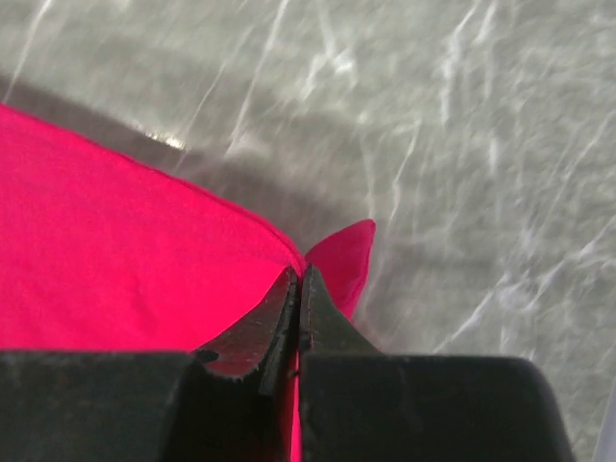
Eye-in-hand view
Input: Need depth of the point at (395,67) from the camera.
Output: about 0.231 meters
Input: Tell me if the point at (483,346) is beyond 0.1 meters from the camera. Return a boolean.
Output: true
Input: In three-dimensional space, how far apart are the point at (529,247) and the point at (238,262)?
Output: about 0.170 meters
Input: What's the z-distance of the point at (562,335) from the camera?
Output: about 0.256 meters
Input: Calculate the distance from the point at (522,187) to the point at (562,335).
Output: about 0.096 meters
